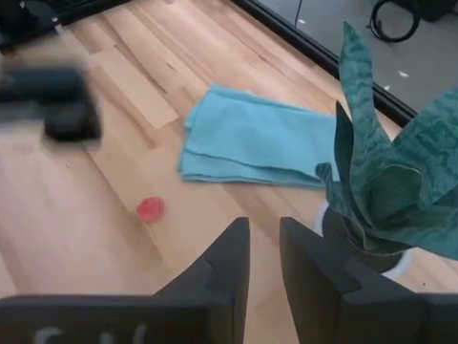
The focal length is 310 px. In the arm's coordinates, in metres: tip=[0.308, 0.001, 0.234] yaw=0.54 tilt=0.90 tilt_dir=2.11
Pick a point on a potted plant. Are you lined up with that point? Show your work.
Potted plant: pixel (407, 201)
Going straight down, the gripper lands at: (248, 315)
Gap right in the image ≈ 0.109 m
Gap up in the image ≈ 0.055 m
Image right, in the arm's axes = (cos(yaw), sin(yaw)) = (cos(0.54), sin(0.54)) = (0.858, 0.514)
Image up, in the arm's axes = (-sin(yaw), cos(yaw)) = (-0.514, 0.858)
Move = gap right × image right + gap up × image up = 0.109 × (0.858, 0.514) + 0.055 × (-0.514, 0.858) = (0.065, 0.103) m
New position = tip + move = (0.308, 0.001) + (0.065, 0.103) = (0.373, 0.104) m
Length of the move = √(0.065² + 0.103²) = 0.122 m
Lined up (within 0.02 m)? 0.122 ≥ 0.02, so no
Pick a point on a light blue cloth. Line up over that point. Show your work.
Light blue cloth: pixel (259, 141)
Going straight down, the gripper lands at: (248, 315)
Gap right in the image ≈ 0.017 m
Gap up in the image ≈ 0.216 m
Image right, in the arm's axes = (cos(yaw), sin(yaw)) = (cos(0.54), sin(0.54)) = (0.858, 0.514)
Image up, in the arm's axes = (-sin(yaw), cos(yaw)) = (-0.514, 0.858)
Move = gap right × image right + gap up × image up = 0.017 × (0.858, 0.514) + 0.216 × (-0.514, 0.858) = (-0.096, 0.194) m
New position = tip + move = (0.308, 0.001) + (-0.096, 0.194) = (0.212, 0.195) m
Length of the move = √((-0.096)² + 0.194²) = 0.216 m
Lined up to begin with (within 0.02 m)? 0.216 ≥ 0.02, so no
